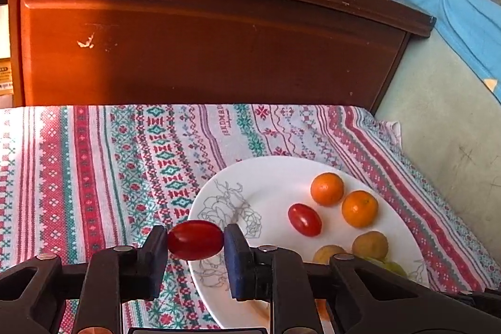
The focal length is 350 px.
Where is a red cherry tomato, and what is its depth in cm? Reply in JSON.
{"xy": [194, 239], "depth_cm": 14.2}
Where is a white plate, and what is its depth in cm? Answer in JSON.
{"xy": [259, 182], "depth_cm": 29.2}
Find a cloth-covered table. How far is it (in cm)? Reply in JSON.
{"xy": [10, 182], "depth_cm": 24.5}
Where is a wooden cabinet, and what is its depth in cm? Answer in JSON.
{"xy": [198, 36], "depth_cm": 31.6}
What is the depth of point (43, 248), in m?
0.21
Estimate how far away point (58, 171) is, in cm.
26.5
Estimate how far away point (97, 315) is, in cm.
6.8
